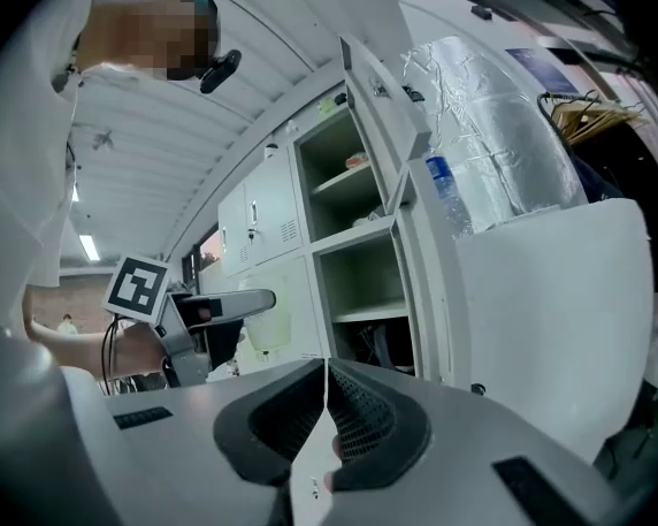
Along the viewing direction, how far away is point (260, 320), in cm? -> 20.3 centimeters
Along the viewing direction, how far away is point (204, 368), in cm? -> 14.2 centimeters
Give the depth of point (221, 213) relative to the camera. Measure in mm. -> 857 millimeters
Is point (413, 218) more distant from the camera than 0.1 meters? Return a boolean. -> true
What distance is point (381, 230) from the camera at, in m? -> 0.422 meters
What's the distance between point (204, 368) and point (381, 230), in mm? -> 430 millimeters
